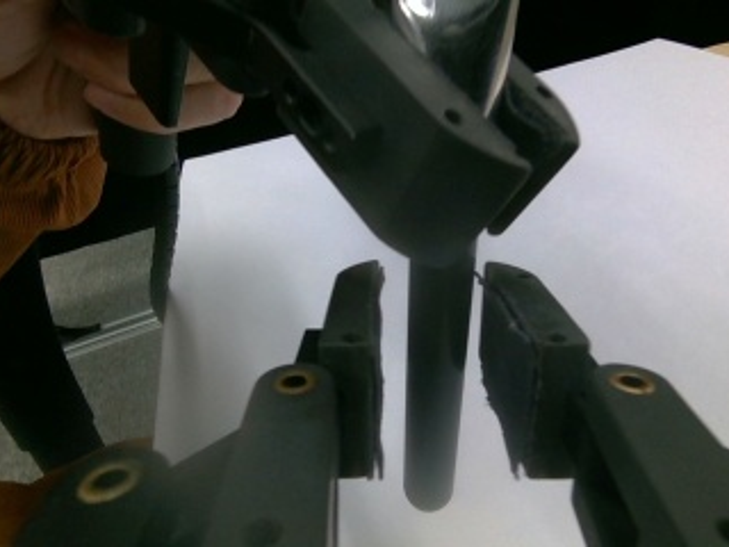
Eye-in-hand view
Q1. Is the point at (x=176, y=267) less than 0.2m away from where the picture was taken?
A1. No

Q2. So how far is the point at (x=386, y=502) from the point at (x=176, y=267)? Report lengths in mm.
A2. ~219mm

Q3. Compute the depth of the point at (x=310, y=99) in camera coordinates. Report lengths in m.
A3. ~0.07m

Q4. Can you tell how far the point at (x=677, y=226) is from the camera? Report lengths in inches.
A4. ~11in

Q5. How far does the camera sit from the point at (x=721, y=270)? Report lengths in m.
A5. ~0.24m

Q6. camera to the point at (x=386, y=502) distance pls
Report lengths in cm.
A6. ~19cm

